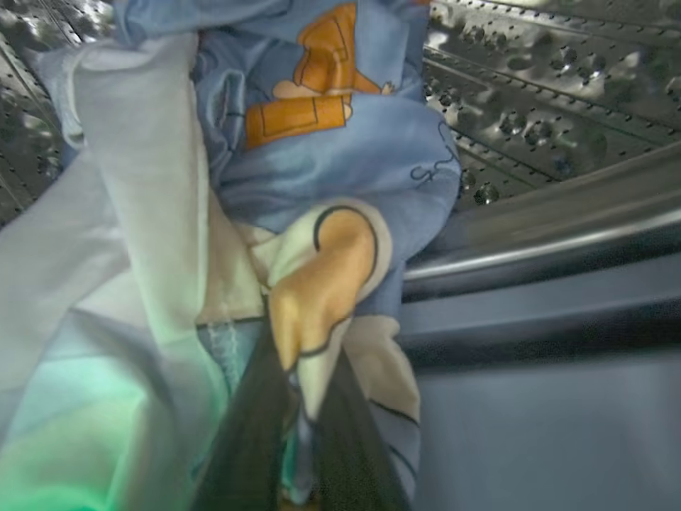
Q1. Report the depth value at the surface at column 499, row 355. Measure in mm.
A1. 104 mm

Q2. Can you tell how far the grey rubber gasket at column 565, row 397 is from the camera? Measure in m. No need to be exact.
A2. 0.09 m

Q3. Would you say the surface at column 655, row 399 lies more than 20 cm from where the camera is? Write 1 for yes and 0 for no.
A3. 0

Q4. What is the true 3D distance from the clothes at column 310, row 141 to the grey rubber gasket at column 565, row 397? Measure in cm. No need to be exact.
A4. 12 cm

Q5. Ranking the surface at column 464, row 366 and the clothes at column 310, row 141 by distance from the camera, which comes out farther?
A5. the clothes at column 310, row 141

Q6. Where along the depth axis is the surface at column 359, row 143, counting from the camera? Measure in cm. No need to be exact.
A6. 16 cm

